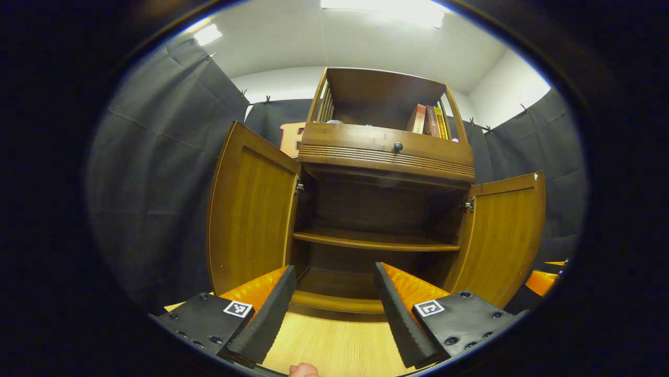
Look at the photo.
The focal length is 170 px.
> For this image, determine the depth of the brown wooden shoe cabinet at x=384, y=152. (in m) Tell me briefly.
The camera is separated from the brown wooden shoe cabinet at x=384, y=152 by 0.46 meters.
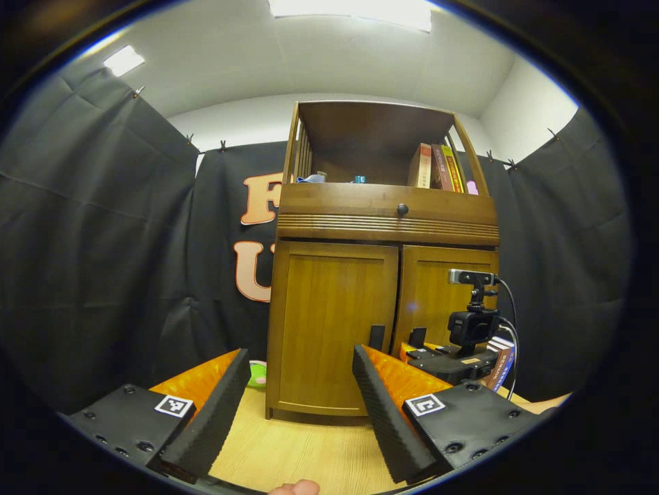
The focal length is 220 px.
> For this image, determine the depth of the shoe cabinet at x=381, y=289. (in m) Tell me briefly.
The camera is separated from the shoe cabinet at x=381, y=289 by 0.48 meters.
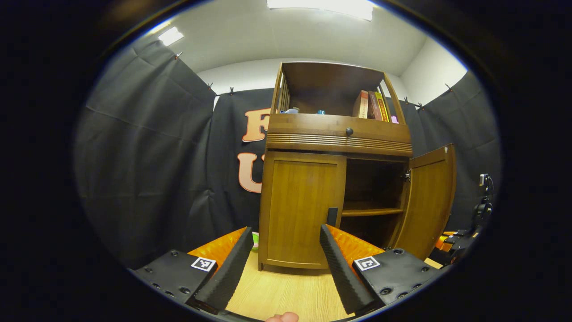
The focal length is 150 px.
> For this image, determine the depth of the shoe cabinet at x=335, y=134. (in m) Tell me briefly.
The camera is separated from the shoe cabinet at x=335, y=134 by 0.47 meters.
